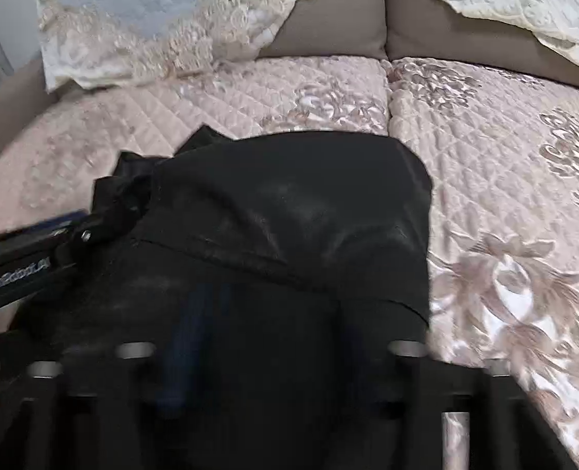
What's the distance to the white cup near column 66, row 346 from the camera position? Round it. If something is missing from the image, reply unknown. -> unknown
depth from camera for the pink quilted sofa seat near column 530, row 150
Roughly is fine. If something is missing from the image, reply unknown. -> Estimated at 241 millimeters.
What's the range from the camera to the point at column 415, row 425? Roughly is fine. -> The camera is 57 millimeters from the point at column 415, row 425.
